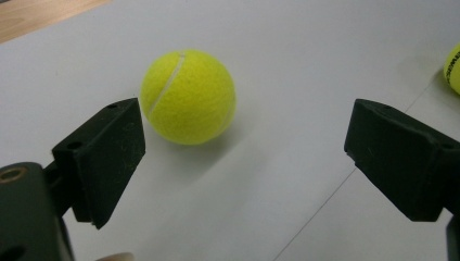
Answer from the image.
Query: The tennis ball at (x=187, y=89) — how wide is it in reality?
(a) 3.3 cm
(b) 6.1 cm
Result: (b) 6.1 cm
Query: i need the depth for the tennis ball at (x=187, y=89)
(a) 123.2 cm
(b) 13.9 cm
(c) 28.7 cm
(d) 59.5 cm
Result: (b) 13.9 cm
